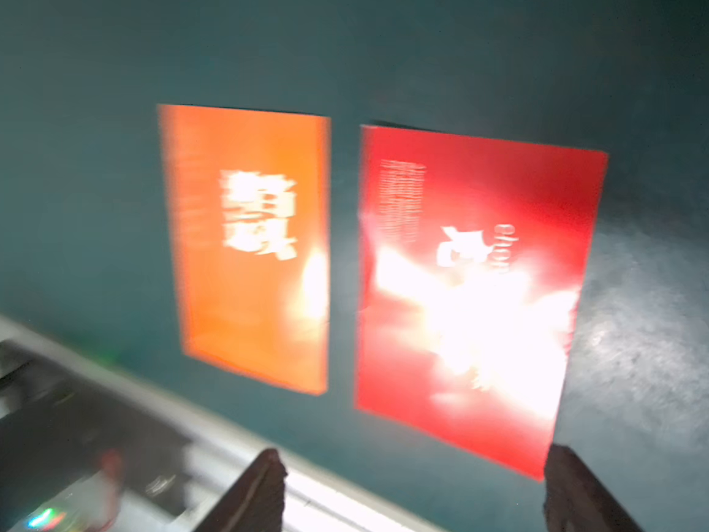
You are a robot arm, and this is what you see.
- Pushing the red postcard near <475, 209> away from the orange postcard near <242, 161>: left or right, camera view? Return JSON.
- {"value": "right"}
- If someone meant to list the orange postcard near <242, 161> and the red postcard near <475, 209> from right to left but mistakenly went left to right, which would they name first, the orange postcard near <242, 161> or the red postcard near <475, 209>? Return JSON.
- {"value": "the orange postcard"}
